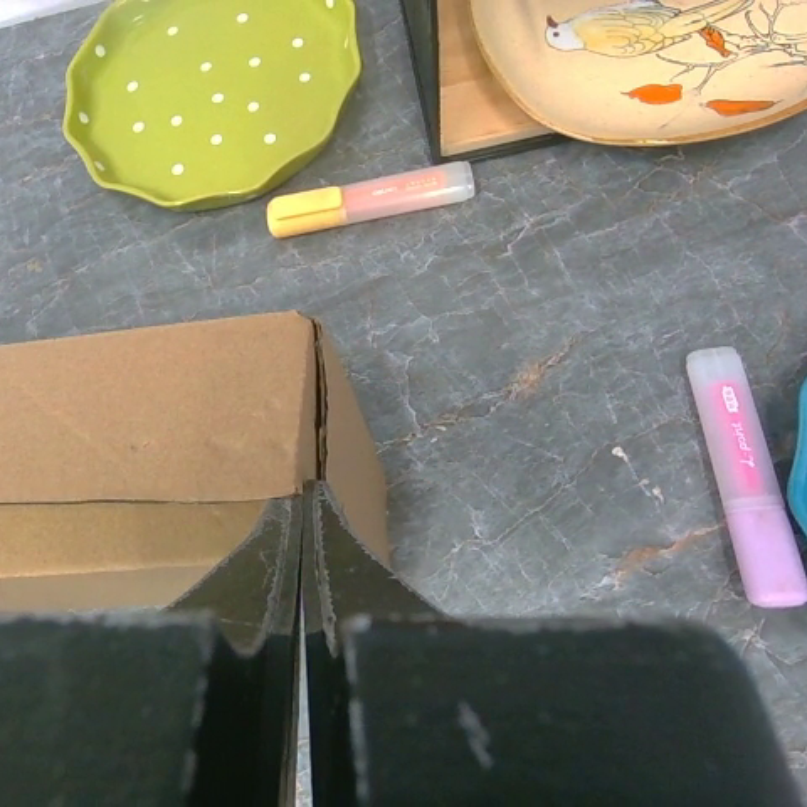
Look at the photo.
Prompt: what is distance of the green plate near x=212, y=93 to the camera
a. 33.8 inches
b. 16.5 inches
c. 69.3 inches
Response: b

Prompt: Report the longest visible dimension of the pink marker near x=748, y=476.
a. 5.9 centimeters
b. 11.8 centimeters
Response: b

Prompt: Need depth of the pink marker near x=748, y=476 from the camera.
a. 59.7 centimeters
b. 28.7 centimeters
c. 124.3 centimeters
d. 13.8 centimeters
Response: b

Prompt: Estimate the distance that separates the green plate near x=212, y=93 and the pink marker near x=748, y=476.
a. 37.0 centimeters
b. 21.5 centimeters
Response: a

